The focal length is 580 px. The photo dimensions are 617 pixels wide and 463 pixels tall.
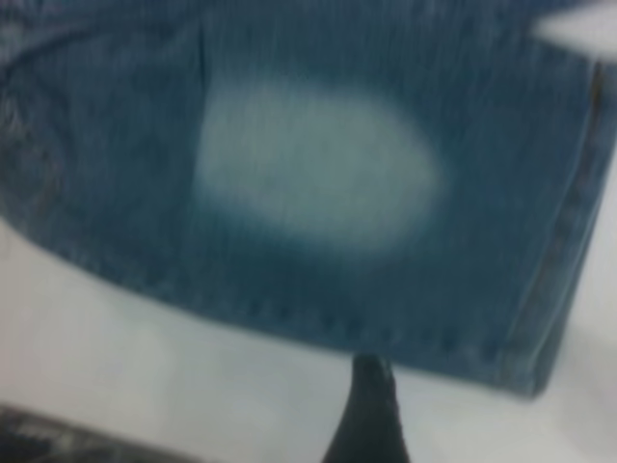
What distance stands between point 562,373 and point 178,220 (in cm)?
25.3

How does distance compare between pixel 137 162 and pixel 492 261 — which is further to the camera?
pixel 137 162

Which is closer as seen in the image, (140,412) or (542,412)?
(542,412)

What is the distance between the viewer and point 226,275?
0.379m

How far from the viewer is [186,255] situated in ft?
1.301

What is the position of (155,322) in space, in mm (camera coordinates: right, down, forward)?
(-104, 61, 414)

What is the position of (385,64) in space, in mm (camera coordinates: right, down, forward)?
(47, -100, 341)

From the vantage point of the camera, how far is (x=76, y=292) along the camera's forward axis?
0.451 meters

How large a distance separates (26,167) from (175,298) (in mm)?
187

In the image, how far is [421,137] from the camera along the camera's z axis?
0.330m

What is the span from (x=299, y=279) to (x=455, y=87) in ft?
0.463

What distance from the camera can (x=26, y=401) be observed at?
0.467 m

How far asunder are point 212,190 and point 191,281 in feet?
0.205

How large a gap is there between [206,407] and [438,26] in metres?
0.276

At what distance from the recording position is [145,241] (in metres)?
0.416

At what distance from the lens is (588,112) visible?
297 mm

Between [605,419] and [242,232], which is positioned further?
[242,232]

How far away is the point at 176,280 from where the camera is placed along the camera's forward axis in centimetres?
40.0

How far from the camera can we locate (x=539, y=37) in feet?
1.018

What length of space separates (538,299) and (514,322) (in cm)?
1.7

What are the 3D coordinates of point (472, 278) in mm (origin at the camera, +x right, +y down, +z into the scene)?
(90, 22, 313)
